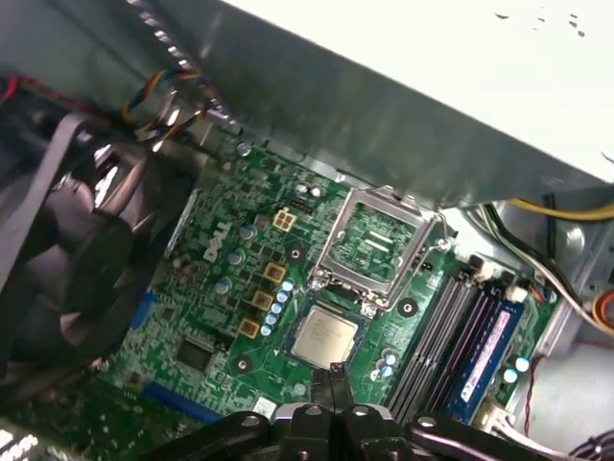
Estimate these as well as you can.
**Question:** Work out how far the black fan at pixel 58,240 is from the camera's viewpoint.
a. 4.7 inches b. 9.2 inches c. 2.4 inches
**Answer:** a.

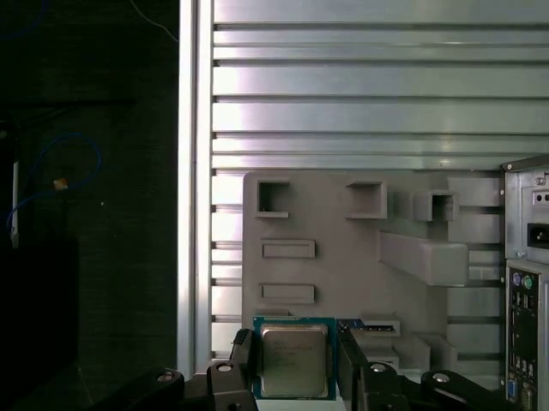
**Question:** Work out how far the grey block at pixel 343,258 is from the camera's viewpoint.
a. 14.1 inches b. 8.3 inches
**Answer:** a.

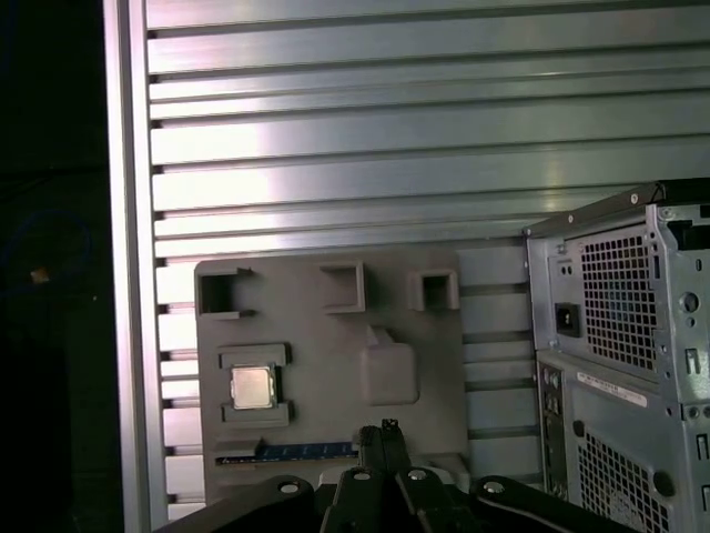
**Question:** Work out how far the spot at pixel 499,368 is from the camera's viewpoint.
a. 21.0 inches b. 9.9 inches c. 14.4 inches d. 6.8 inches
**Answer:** c.

